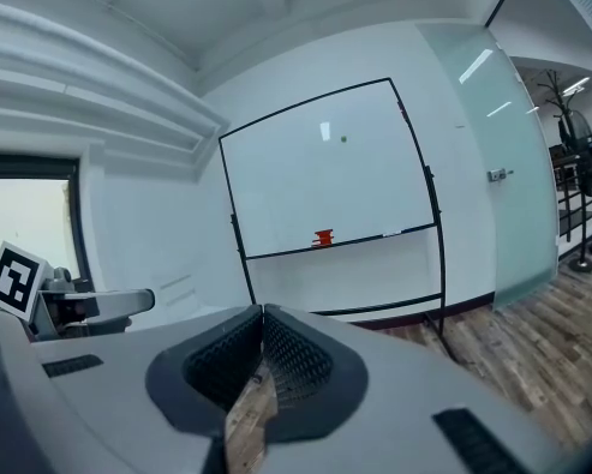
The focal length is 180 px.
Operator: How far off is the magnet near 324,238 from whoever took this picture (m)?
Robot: It's 1.089 m away.
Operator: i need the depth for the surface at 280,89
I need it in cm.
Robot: I'd say 128.0 cm.
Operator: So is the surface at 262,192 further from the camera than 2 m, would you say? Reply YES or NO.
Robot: NO
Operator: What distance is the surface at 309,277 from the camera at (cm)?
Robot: The surface at 309,277 sits about 149.0 cm away.
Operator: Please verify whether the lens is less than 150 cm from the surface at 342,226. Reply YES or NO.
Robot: YES
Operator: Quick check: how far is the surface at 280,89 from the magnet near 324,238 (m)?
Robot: Close to 1.316 m.
